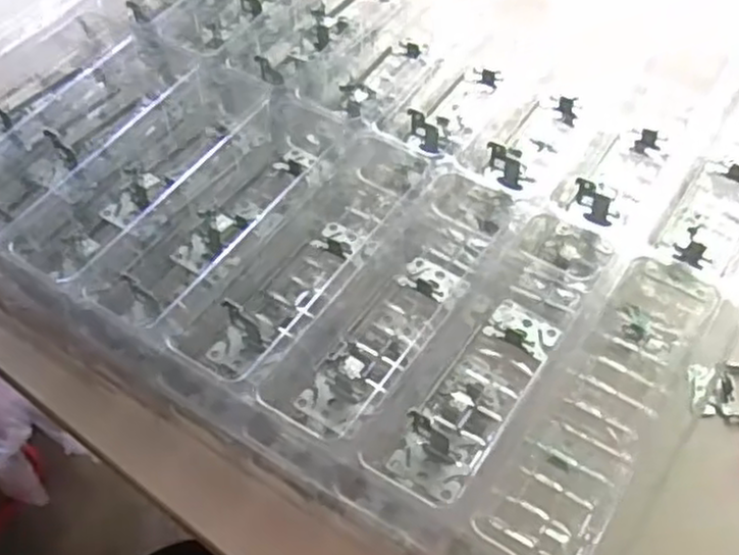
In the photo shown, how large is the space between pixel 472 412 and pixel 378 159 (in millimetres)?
172

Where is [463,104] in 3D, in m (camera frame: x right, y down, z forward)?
(0.059, -0.108, 0.488)

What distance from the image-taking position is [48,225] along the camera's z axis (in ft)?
1.347

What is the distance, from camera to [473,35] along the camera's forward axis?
0.520 metres

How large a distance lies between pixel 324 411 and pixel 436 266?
0.100 metres

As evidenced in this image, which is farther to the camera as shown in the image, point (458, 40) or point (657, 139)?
point (458, 40)

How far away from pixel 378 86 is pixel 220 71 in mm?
99

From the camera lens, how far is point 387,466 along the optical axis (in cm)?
32.2

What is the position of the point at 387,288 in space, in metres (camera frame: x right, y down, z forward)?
(0.009, 0.006, 0.390)

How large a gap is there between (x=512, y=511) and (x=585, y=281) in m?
0.128

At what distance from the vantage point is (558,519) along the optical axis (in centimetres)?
30.8

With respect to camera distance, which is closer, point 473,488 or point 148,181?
point 473,488

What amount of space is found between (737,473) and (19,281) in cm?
40.1

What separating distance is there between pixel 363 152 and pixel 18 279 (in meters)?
0.199

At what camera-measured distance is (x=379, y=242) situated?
40.1 centimetres

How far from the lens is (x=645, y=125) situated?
1.453 feet

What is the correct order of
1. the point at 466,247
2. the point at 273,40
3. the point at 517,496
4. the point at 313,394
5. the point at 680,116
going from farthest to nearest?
the point at 273,40 → the point at 680,116 → the point at 466,247 → the point at 313,394 → the point at 517,496

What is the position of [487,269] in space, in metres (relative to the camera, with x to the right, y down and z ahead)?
(0.061, -0.003, 0.391)

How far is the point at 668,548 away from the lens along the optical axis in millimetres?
394

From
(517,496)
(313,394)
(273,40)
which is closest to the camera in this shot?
(517,496)

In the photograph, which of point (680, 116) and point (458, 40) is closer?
point (680, 116)

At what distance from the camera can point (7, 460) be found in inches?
43.87

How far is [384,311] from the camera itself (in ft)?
1.257
